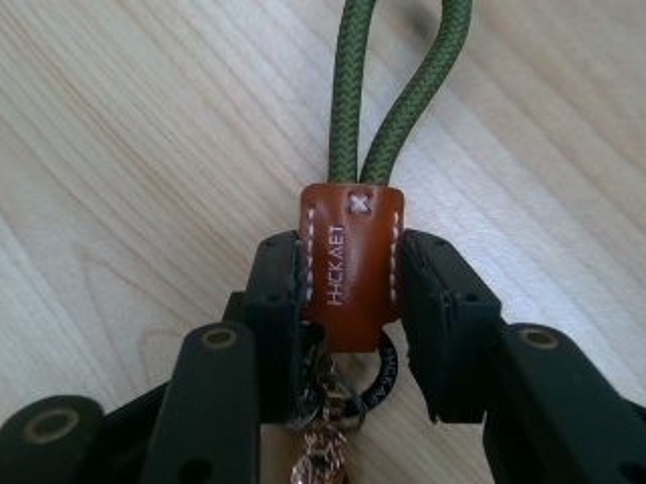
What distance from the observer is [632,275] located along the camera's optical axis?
0.12 metres

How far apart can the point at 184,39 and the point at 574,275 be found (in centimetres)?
13.0

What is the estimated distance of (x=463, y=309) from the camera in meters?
0.07

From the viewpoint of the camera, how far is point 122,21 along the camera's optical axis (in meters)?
0.13

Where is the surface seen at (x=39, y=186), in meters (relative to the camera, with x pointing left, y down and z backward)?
(0.083, -0.016, -0.127)

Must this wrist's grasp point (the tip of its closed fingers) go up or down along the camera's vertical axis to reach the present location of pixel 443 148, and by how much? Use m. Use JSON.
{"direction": "up", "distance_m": 0.033}

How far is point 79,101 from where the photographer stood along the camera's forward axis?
0.420 feet

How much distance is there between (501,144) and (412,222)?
0.03 meters

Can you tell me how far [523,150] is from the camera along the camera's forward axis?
124 millimetres

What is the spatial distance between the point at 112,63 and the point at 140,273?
0.207 feet

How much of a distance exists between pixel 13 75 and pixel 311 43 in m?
0.09

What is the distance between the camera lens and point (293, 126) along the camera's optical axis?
0.13 meters

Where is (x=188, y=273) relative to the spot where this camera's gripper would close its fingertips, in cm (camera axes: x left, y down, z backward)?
(4.5, 0.2, -1.2)

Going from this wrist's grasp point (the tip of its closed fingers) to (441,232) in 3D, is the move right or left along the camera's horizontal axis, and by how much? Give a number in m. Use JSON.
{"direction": "right", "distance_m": 0.026}

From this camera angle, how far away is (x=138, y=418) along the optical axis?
0.07m

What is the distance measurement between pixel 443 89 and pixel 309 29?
0.139ft

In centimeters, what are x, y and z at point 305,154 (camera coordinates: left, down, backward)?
(0.5, -2.5, -12.5)

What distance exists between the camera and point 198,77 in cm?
12.7

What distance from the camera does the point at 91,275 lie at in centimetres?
12.5

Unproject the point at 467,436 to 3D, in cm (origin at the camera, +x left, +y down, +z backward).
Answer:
(-3.9, 5.3, -11.9)

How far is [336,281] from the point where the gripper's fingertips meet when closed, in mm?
22

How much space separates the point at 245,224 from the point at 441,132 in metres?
0.06
